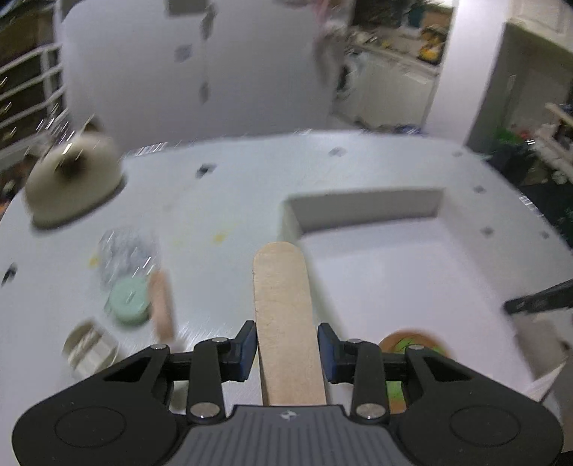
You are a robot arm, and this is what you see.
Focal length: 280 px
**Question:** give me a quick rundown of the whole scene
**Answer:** A black two-fingered gripper is at the bottom of the view, with a long, rounded beige object upright between its fingers. An open white box with something colorful inside sits to the right, and several small items, including a pale green round one and a crumpled clear one, are on the left. The background is a blurry indoor room.

**Question:** Is pixel (x=402, y=186) less than 50 inches away from where the picture was taken? True or false?
**Answer:** True.

**Question:** How far is pixel (x=438, y=244) from me, looking through this camera in inches?
**Answer:** 14.2 inches.

**Question:** Give the depth of pixel (x=378, y=280) relative to the camera. Report lengths in inches.
**Answer:** 11.8 inches.

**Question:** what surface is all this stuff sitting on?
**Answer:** A white tabletop

**Question:** Camera-to-shallow white open box @ (x=367, y=203) range in inches?
**Answer:** 14.0 inches.

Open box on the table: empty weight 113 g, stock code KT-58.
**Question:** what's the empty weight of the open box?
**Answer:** The open box weighs 113 g empty.

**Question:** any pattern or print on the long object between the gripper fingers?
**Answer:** No, it looks plain beige with no visible print.

